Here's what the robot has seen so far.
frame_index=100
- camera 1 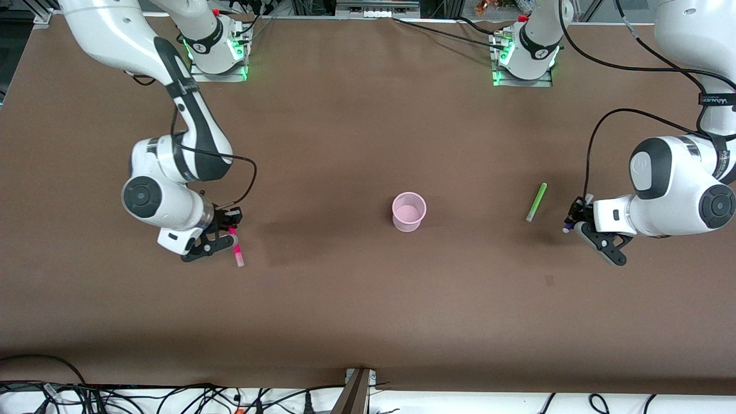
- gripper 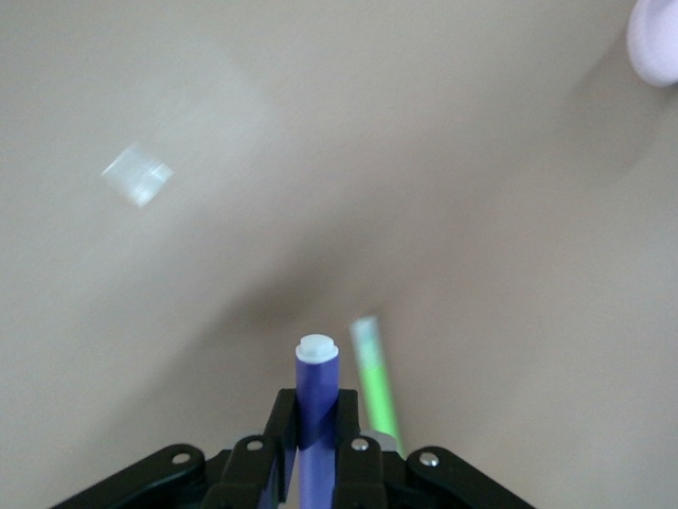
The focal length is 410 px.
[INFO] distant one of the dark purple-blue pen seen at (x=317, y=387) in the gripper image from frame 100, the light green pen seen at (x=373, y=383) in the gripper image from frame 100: light green pen
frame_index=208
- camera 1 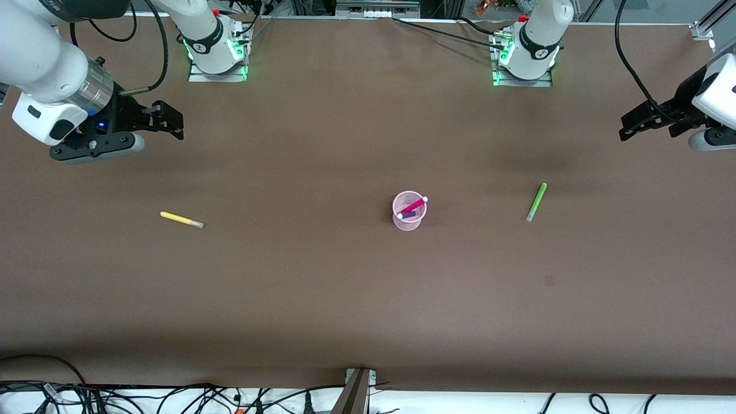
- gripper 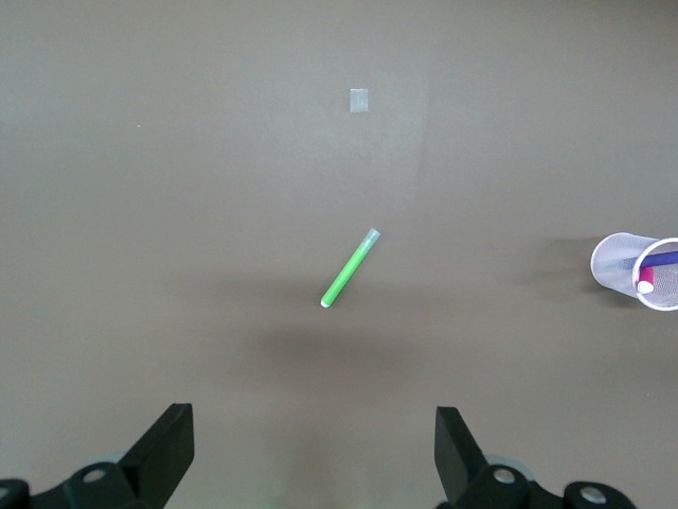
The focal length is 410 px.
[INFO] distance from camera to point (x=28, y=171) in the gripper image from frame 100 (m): 0.241
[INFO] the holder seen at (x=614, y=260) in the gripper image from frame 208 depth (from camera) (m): 0.542
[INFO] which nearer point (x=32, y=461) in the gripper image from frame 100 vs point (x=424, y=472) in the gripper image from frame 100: point (x=424, y=472) in the gripper image from frame 100
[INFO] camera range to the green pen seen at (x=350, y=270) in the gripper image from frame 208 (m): 0.583
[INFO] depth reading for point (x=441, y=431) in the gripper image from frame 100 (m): 0.342
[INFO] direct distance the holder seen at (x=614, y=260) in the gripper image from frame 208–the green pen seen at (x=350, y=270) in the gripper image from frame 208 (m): 0.355
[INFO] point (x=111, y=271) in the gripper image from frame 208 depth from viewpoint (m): 0.600
